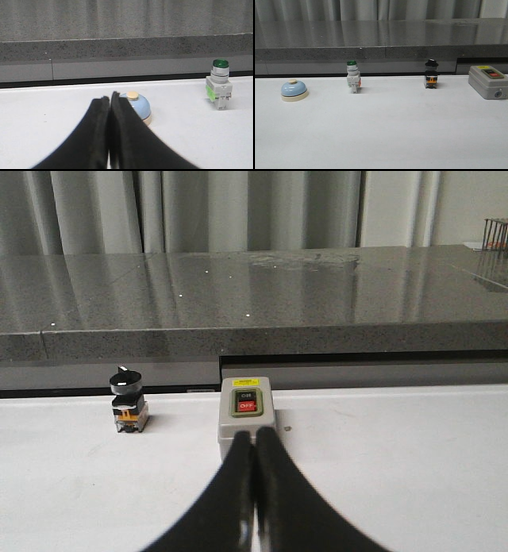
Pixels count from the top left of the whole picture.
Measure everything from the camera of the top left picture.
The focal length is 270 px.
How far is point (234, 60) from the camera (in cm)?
55.2
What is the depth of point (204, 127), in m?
0.419
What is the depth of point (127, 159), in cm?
7.1
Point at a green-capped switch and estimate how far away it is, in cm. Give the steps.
Position in the image: (219, 90)
Endpoints: (215, 60), (222, 109)
Size in pixels = √((222 - 215)² + (109 - 60)²) = 49 px
Actual size ≈ 8.5 cm
Depth = focal length · actual size / size in pixels = 270 · 8.5 / 49 = 46.8 cm
